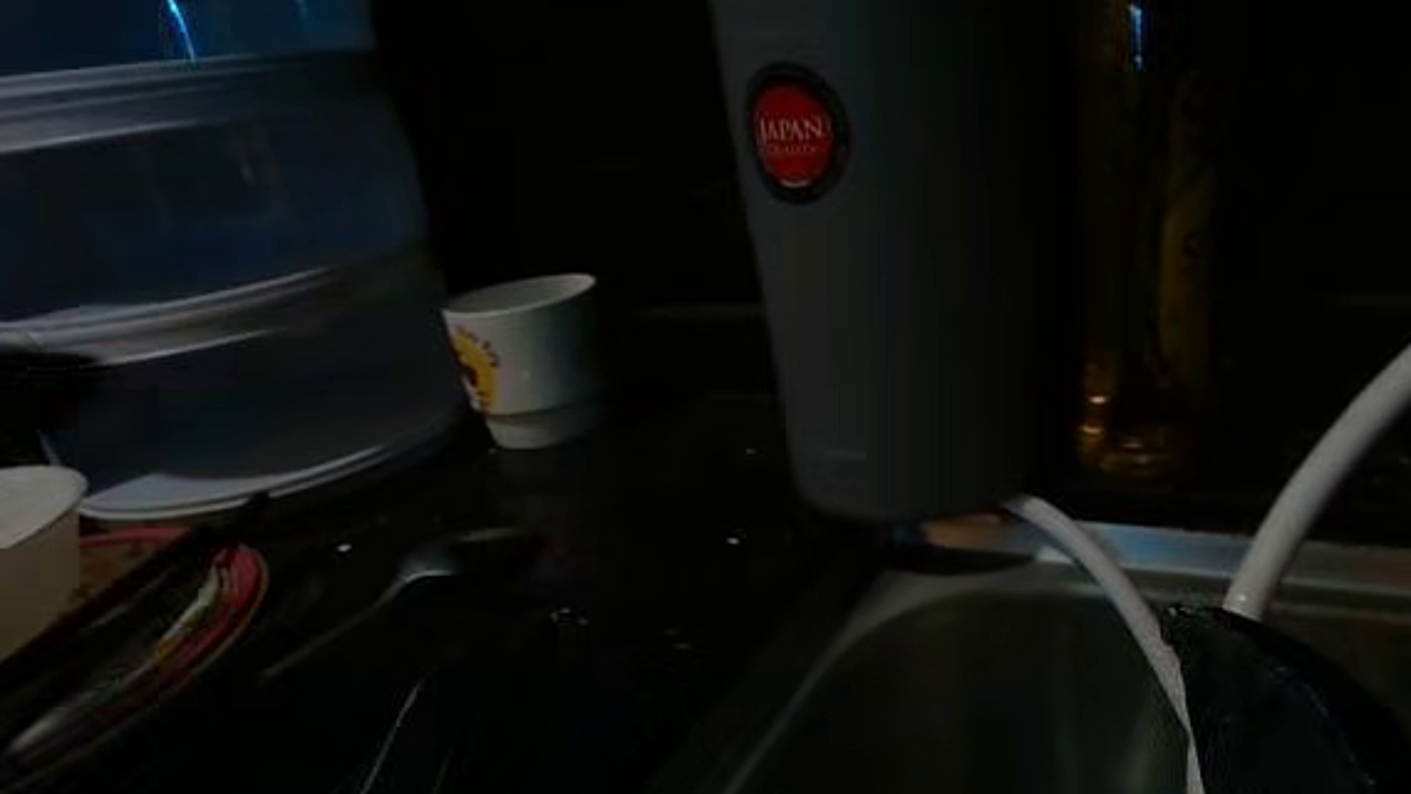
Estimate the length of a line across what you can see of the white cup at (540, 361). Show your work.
Real size ~ 7.3 cm
Opposite edges: (464, 371), (594, 355)
Size in pixels = sqrt((594 - 464)**2 + (371 - 355)**2) = 131 px
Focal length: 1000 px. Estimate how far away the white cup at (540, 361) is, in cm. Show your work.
Distance = focal length * real size / size in pixels = 1000 * 7.3 / 131 = 55.7 cm
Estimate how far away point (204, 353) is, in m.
0.512
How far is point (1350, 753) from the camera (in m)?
0.076
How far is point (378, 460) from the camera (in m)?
0.554
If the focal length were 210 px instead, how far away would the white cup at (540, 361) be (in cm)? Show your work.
Distance = focal length * real size / size in pixels = 210 * 7.3 / 131 = 11.7 cm
